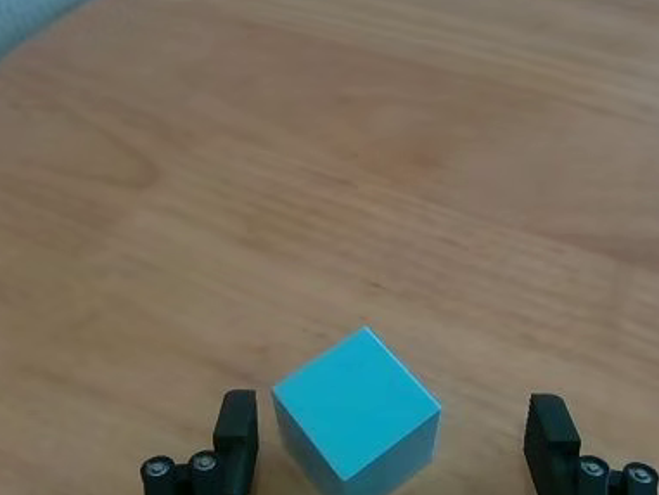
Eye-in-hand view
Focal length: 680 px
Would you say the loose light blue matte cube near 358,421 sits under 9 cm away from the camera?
nope
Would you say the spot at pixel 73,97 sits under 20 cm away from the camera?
nope
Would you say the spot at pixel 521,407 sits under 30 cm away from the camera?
yep
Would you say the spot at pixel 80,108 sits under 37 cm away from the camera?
yep
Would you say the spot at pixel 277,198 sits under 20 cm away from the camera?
nope
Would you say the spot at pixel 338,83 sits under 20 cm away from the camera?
nope
